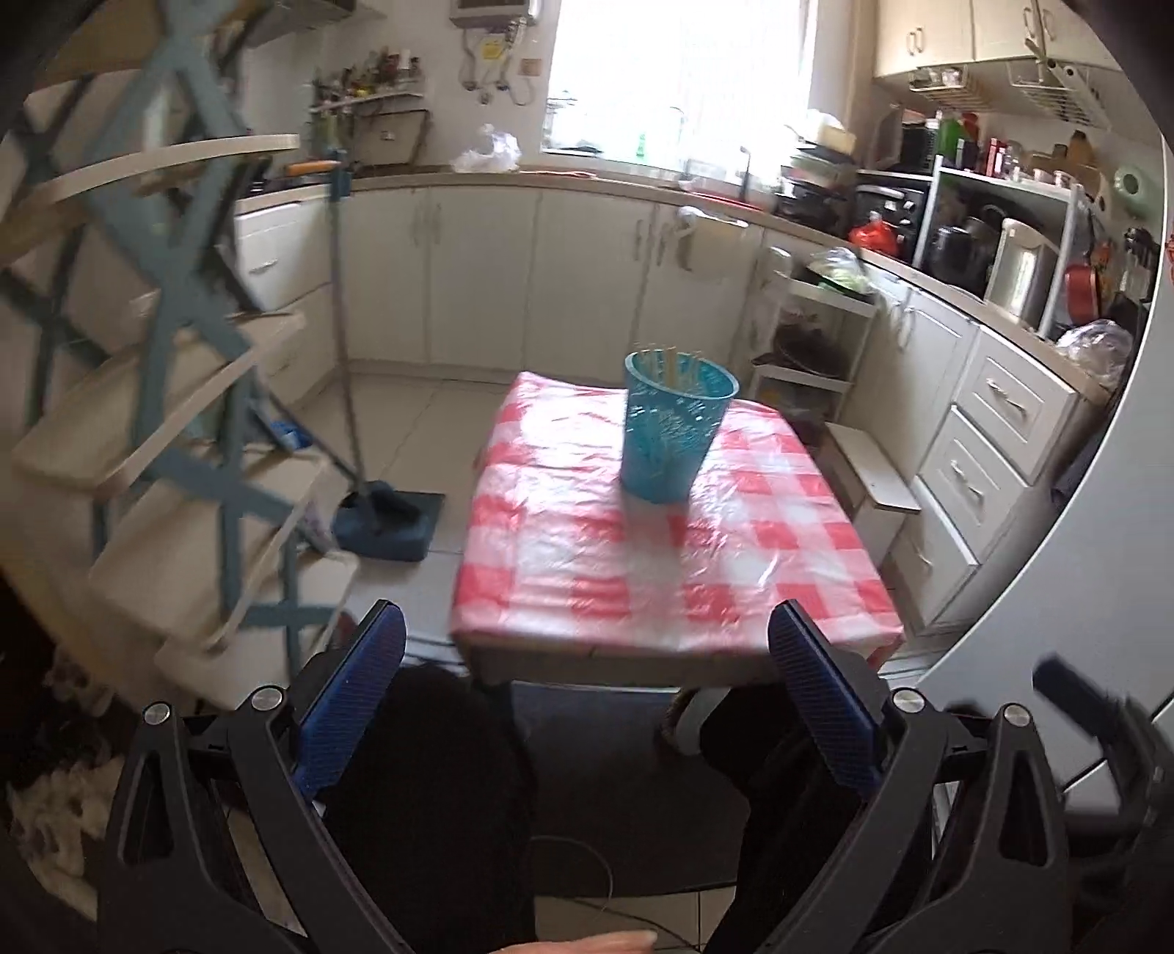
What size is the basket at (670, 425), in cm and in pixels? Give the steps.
True span ≈ 19.5 cm
Edge pixels: (628, 490), (690, 355)
Apparent span = sqrt((690 - 628)^2 + (490 - 355)^2) = 149 px
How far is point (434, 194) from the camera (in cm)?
121.9
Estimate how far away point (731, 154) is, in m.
1.545
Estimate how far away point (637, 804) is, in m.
0.598
